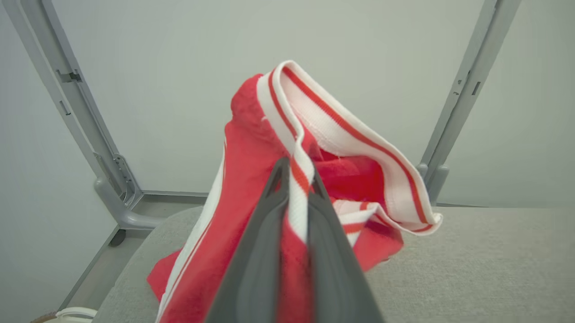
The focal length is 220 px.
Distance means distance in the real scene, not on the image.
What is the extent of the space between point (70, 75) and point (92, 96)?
0.085 meters

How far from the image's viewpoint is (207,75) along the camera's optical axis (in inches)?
22.09

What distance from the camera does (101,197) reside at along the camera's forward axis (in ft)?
1.958

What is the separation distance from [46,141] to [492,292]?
0.825 meters

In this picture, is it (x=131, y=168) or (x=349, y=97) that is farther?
(x=131, y=168)

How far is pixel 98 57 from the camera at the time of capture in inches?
21.59

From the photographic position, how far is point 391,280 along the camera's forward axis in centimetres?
26.8

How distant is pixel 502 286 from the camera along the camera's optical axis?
261 millimetres

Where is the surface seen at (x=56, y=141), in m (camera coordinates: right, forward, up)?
(-0.521, 0.473, 0.028)

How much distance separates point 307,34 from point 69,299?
0.855 meters

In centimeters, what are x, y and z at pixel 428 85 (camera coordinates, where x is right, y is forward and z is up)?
(35.4, 53.9, 17.3)

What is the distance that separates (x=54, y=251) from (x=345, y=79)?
0.793 meters

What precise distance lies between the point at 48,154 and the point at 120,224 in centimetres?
30.5

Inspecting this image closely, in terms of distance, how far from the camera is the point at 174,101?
605 millimetres

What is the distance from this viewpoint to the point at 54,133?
0.466 m

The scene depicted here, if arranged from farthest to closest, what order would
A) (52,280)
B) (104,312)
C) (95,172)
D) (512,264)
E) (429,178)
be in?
1. (429,178)
2. (95,172)
3. (52,280)
4. (512,264)
5. (104,312)

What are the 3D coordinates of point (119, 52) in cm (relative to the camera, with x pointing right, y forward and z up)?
(-42.3, 53.9, 26.0)

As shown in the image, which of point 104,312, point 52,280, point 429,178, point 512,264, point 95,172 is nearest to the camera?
point 104,312

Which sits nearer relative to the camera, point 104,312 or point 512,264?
point 104,312

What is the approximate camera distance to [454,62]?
505 mm

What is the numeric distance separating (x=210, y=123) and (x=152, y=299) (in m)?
0.470

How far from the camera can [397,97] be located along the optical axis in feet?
1.845

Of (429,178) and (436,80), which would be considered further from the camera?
(429,178)
